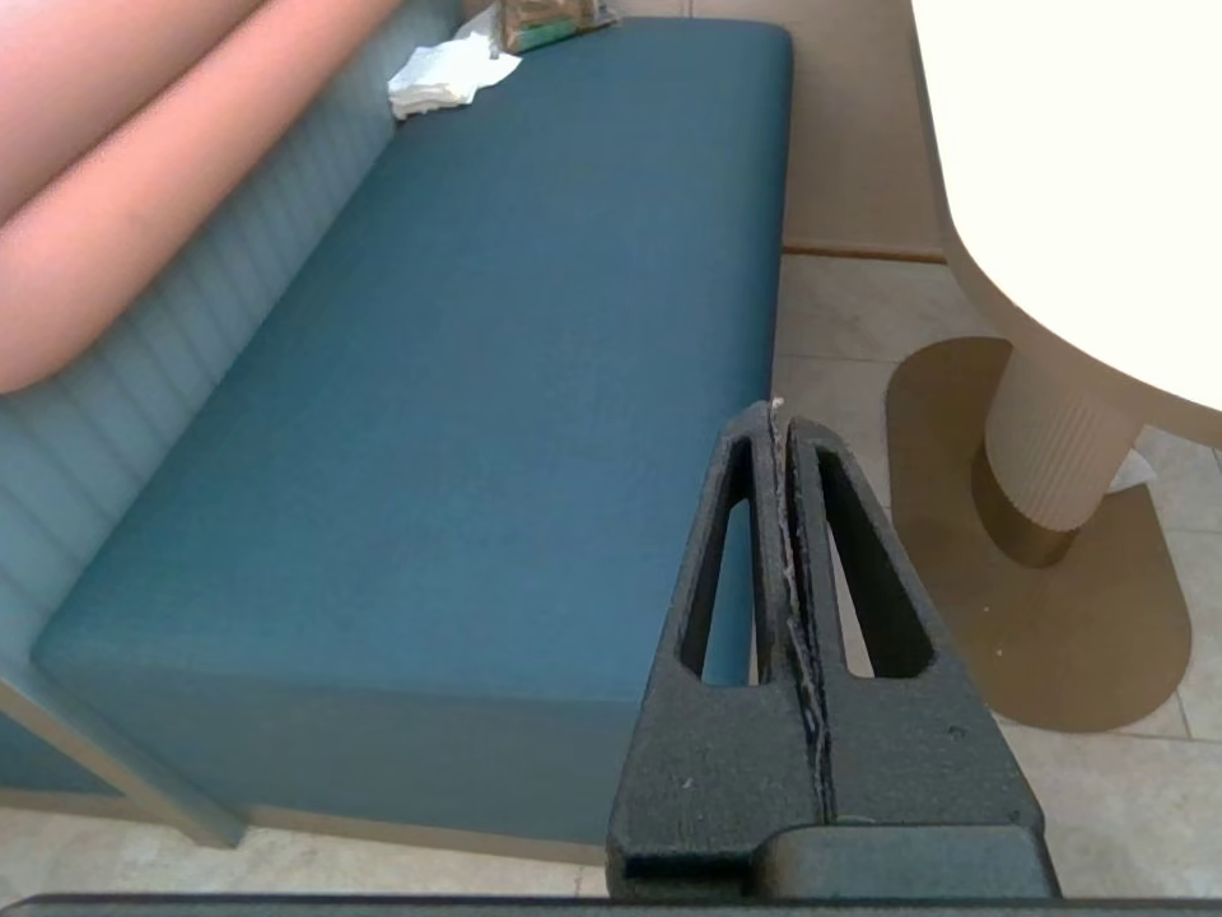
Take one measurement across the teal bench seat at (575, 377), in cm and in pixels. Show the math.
Actual span ~ 113.1 cm
Edge pixels: (272, 805), (790, 76)
Span in pixels = sqrt((790 - 272)**2 + (805 - 76)**2) = 894 px
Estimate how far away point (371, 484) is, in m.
0.665
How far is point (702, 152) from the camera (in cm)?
102.7
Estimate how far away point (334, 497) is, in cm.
65.6
